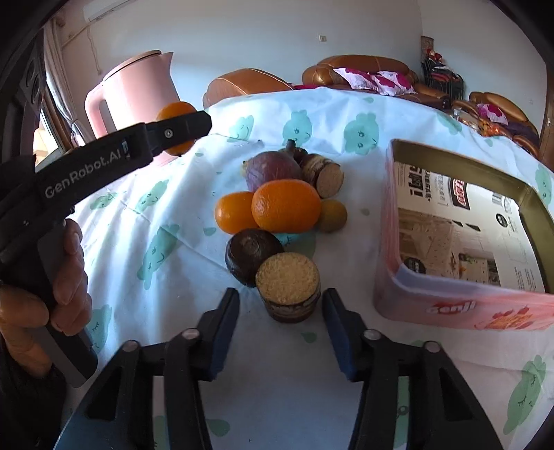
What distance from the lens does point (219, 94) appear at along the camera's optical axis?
1.189 metres

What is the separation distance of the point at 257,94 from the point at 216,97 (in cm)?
131.3

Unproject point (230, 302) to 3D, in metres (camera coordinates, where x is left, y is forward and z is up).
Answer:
(0.025, 0.101, -0.032)

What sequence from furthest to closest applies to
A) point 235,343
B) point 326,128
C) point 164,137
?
point 326,128 > point 235,343 > point 164,137

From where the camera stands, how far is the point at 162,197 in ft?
0.776

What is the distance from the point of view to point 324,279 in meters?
0.137

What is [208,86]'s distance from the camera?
1246 mm

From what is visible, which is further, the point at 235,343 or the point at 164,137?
the point at 235,343

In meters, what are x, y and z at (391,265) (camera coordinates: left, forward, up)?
(-0.054, 0.092, -0.013)

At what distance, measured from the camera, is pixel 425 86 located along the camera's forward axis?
2.036 meters

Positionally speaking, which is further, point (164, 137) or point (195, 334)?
point (164, 137)

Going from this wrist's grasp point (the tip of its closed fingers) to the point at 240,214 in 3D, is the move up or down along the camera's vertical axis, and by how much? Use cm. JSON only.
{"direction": "up", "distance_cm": 5.5}

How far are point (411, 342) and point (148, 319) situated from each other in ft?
0.597

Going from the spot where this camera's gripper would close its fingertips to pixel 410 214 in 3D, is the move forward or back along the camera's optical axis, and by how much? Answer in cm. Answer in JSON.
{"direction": "forward", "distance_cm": 2.9}

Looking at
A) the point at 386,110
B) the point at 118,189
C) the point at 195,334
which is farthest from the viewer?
the point at 118,189

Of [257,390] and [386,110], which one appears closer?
[257,390]

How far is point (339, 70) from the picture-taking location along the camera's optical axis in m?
1.752

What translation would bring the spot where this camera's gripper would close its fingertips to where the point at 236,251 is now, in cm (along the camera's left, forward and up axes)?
(2.8, 0.5, 2.8)

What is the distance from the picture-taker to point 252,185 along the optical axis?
0.564 feet

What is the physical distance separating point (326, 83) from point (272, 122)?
2235mm

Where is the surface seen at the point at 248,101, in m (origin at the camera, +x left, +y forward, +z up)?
(0.051, 0.299, 0.229)

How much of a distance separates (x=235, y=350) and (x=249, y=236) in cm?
7.4

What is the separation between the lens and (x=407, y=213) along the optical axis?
0.527 feet

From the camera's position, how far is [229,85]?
1003 mm

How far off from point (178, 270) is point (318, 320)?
11.3 centimetres

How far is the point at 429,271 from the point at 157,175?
0.368 meters

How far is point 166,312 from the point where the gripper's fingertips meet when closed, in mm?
87
